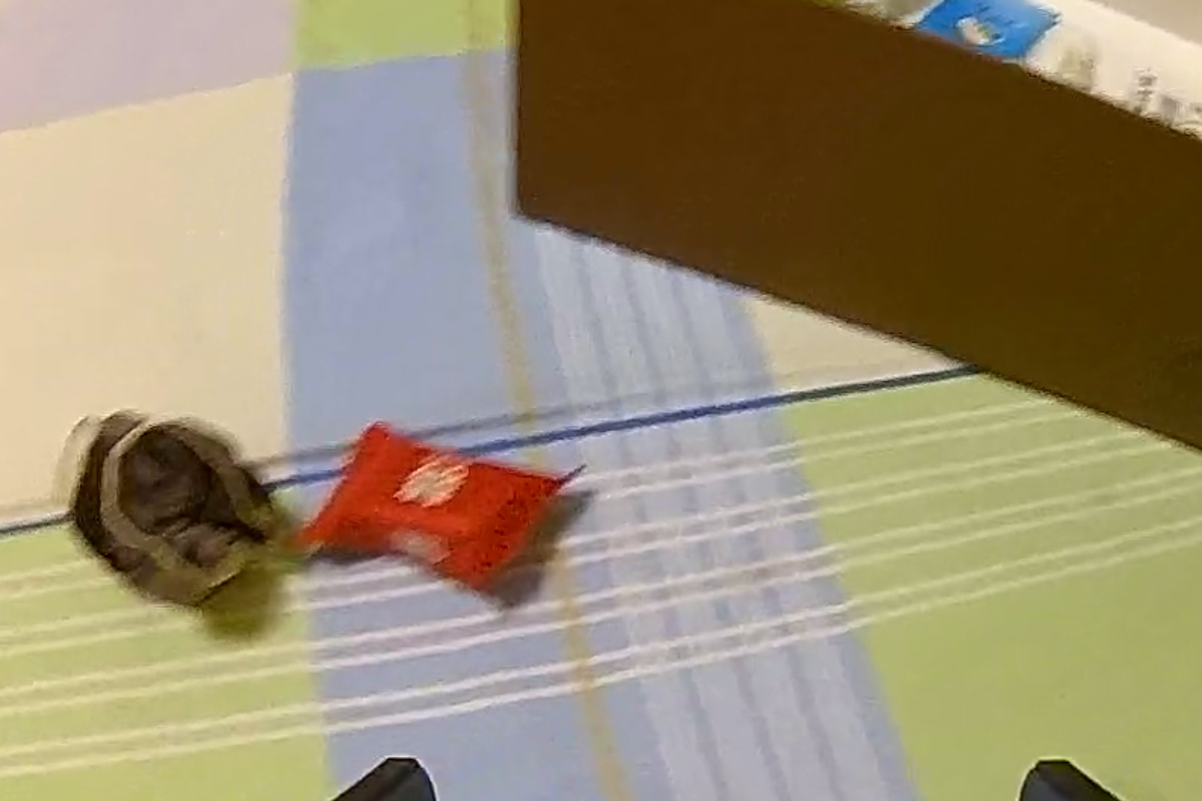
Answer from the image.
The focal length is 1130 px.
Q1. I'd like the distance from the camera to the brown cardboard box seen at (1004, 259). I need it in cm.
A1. Roughly 31.5 centimeters

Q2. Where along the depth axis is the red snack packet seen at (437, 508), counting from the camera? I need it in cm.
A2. Roughly 28.1 centimeters

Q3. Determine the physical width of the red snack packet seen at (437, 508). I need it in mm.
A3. Roughly 32 millimeters

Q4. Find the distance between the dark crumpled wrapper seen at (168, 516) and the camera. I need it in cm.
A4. Roughly 25.4 centimeters

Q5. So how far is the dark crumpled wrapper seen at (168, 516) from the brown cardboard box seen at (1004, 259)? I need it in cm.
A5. Roughly 23.8 centimeters

